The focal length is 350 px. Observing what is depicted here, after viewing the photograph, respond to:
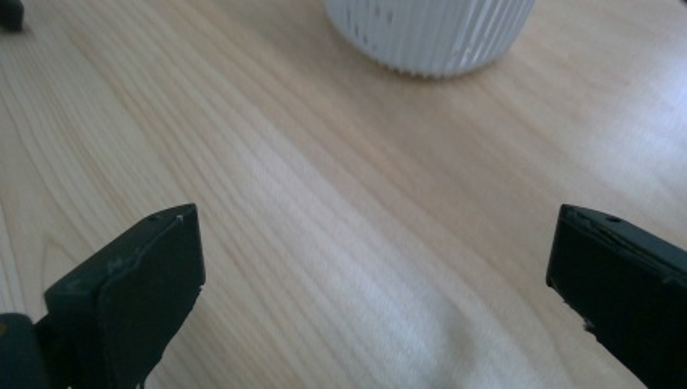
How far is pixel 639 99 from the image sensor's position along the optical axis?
194 mm

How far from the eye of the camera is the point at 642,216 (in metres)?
0.156

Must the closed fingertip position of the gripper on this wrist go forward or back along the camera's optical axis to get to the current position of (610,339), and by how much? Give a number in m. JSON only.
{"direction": "back", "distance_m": 0.040}

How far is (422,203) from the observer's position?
0.520 feet

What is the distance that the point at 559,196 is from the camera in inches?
6.34

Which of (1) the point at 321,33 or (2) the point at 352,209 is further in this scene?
(1) the point at 321,33

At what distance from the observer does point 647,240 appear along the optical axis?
6.9 centimetres

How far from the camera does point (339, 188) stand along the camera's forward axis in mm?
162

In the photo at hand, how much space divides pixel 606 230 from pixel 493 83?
14.7cm

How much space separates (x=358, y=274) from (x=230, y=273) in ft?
0.169

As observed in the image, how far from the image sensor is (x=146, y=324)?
6.5 cm

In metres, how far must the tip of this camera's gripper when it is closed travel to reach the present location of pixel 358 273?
0.039

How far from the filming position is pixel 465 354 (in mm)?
127

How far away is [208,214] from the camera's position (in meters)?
0.155

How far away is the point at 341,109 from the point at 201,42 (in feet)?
0.339

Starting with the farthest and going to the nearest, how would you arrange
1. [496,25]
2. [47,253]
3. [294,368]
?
[496,25] → [47,253] → [294,368]

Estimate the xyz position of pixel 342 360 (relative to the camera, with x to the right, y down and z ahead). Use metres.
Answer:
(0.000, 0.059, 0.125)

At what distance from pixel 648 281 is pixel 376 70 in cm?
16.9

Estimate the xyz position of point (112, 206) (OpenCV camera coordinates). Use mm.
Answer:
(-103, 6, 157)

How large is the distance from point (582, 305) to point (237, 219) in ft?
0.412

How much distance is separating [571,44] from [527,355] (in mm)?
194

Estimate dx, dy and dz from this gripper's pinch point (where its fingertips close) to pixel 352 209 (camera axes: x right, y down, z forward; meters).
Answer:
(-0.005, 0.000, 0.044)

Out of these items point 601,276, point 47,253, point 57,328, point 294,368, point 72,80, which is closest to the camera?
point 57,328

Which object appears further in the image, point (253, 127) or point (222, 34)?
point (222, 34)

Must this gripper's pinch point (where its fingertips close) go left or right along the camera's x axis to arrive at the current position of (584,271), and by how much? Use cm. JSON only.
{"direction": "right", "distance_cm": 4.5}

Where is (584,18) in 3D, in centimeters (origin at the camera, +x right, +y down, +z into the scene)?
(16.1, -11.7, 23.4)

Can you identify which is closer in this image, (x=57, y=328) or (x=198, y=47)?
(x=57, y=328)
